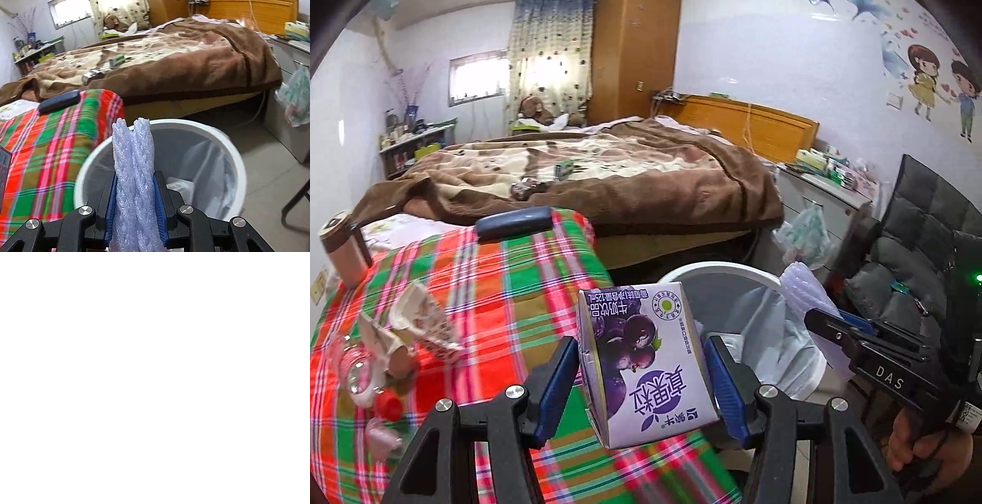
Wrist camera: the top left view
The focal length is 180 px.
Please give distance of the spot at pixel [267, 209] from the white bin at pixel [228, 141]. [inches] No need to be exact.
They're about 24 inches apart.
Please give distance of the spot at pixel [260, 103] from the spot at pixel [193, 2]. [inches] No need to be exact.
They're about 59 inches apart.
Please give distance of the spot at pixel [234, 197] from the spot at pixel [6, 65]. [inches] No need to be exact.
They're about 106 inches apart.
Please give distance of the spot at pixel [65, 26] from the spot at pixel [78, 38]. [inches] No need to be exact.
They're about 13 inches apart.
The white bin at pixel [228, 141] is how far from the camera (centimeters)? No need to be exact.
About 25 centimeters from the camera.
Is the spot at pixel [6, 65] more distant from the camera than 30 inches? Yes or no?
yes
